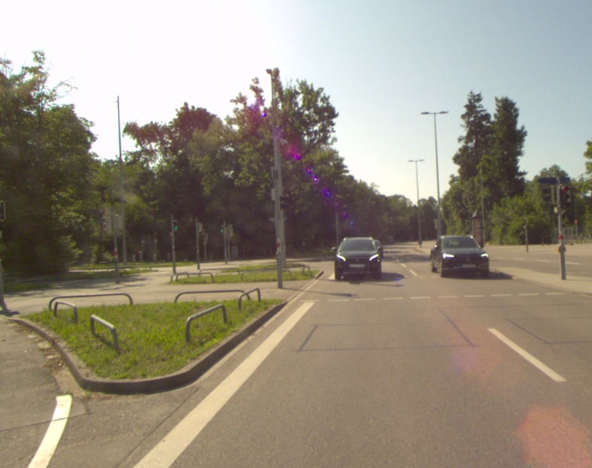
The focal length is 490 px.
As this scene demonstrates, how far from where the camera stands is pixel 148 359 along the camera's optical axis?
7031 mm

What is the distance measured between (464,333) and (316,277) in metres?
12.5

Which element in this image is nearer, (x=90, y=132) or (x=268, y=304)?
(x=268, y=304)

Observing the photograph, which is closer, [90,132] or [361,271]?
[361,271]

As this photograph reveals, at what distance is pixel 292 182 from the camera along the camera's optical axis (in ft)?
150

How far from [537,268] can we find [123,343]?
62.8ft

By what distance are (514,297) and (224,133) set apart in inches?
2077

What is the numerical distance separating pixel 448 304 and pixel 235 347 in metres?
5.98

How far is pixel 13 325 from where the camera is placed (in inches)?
474

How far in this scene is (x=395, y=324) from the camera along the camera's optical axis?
9.26m

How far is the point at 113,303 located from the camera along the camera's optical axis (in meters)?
15.3

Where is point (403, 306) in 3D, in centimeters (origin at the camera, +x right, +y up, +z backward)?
(273, -178, -1164)

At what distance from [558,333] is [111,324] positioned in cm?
841

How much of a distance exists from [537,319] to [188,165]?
63.9 metres

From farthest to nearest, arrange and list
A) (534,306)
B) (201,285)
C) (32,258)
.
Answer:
(32,258) → (201,285) → (534,306)

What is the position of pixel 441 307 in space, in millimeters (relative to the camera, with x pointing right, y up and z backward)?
(3544, -1756, -11209)

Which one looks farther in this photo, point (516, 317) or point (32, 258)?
point (32, 258)

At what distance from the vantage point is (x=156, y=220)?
61.9 m

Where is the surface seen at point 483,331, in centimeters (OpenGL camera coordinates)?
(333, -171, -809)

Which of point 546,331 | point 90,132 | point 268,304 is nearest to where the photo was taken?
point 546,331

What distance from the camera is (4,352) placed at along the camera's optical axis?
909 cm

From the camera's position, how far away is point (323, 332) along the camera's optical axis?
8.89 metres

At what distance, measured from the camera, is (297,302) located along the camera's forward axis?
13.3 meters
